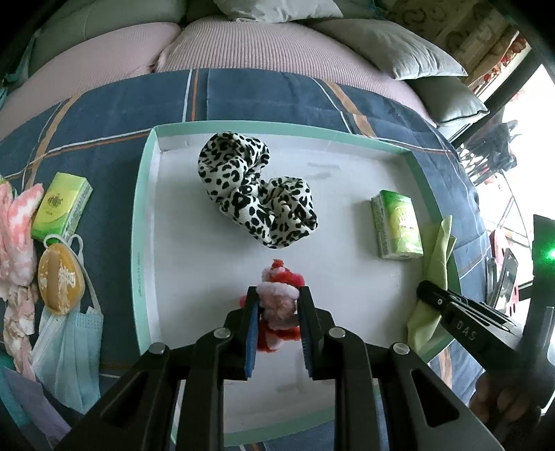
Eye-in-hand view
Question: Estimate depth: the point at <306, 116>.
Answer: Close to 228mm.

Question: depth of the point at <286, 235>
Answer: Roughly 137mm from the viewpoint.

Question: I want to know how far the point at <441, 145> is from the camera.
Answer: Roughly 296mm.

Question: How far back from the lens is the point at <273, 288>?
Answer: About 104mm.

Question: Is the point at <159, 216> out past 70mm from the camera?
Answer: yes

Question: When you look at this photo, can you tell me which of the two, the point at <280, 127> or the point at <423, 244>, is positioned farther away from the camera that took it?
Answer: The point at <423, 244> sits farther back.

